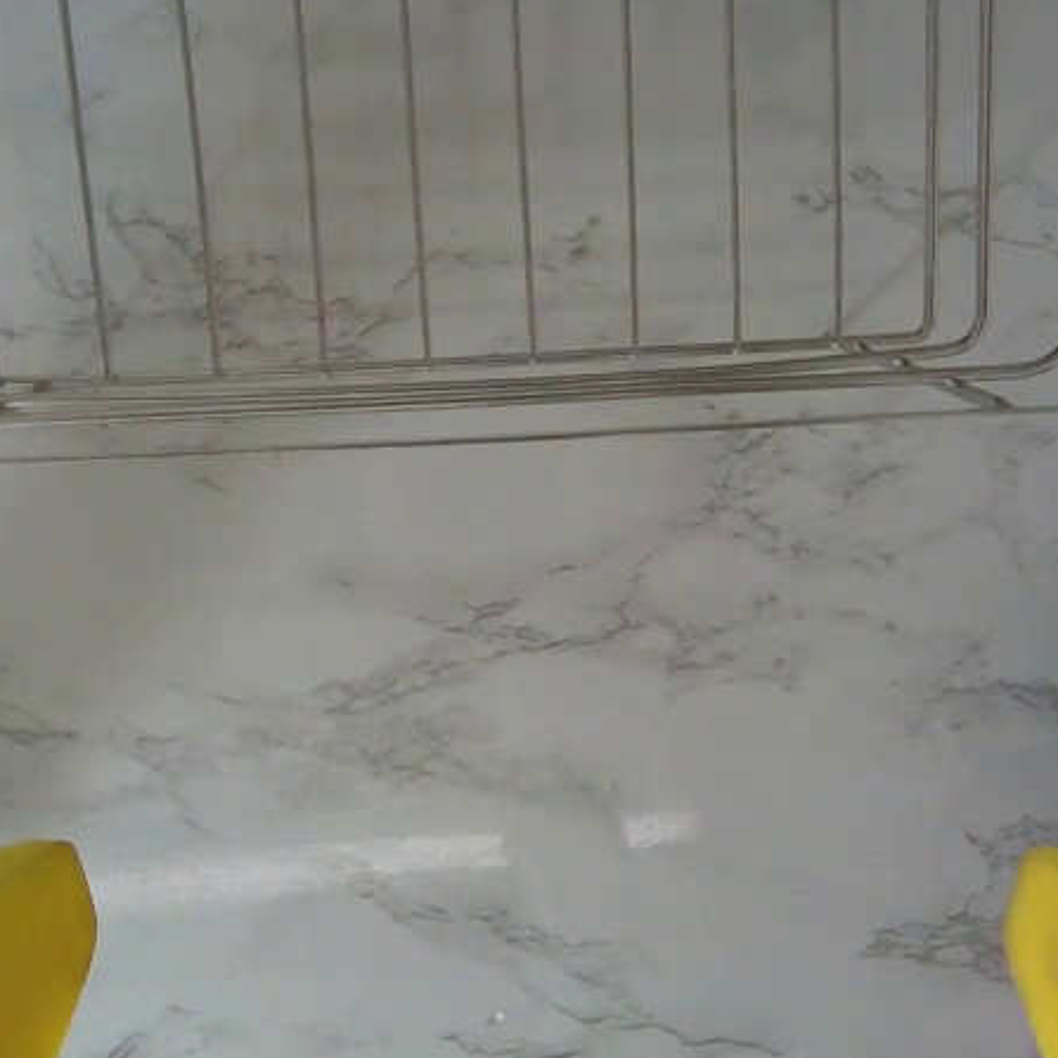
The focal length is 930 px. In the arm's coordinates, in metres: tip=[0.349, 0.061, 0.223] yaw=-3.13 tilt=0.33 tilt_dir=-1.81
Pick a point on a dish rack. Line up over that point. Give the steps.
Dish rack: at (500, 384)
Going straight down, the gripper lands at: (498, 571)
Error right in the image ≈ 0.001 m
Error up in the image ≈ 0.060 m
Image right, in the arm's axes = (cos(yaw), sin(yaw)) = (cos(-3.13), sin(-3.13)) = (-1.000, -0.012)
Image up, in the arm's axes = (-sin(yaw), cos(yaw)) = (0.012, -1.000)
Move = error right × image right + error up × image up = 0.001 × (-1.000, -0.012) + 0.060 × (0.012, -1.000) = (0.000, -0.060) m
New position = tip + move = (0.349, 0.061) + (0.000, -0.060) = (0.349, 0.001) m
Length of the move = √(0.000² + (-0.060)²) = 0.060 m
Lined up already (within 0.02 m)? 0.060 ≥ 0.02, so no
